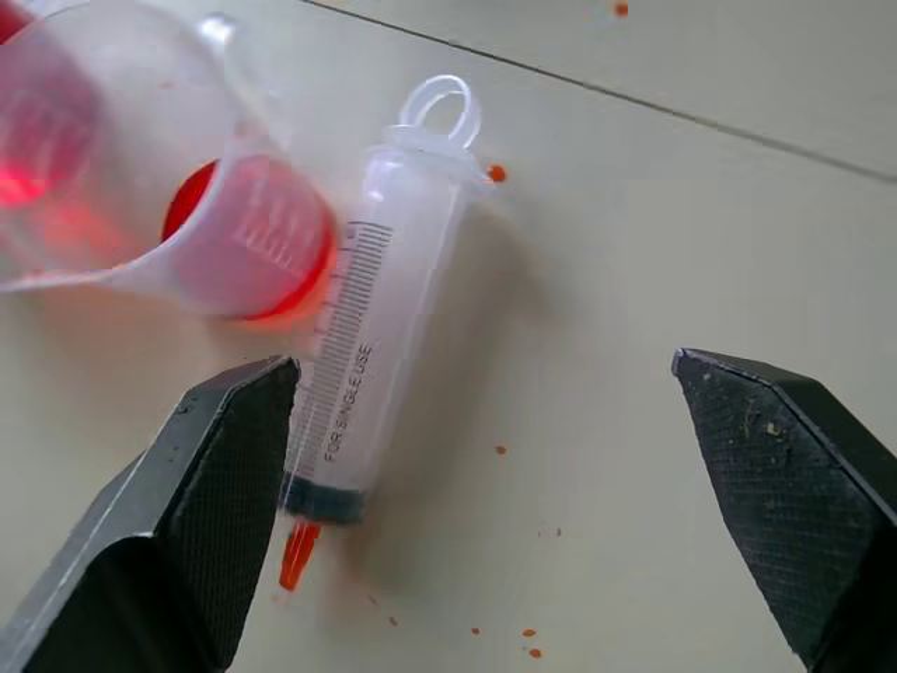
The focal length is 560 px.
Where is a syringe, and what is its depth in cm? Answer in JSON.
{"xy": [422, 175], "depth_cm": 20.1}
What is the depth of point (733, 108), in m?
0.219
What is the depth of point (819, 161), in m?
0.212
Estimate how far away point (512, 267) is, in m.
0.217
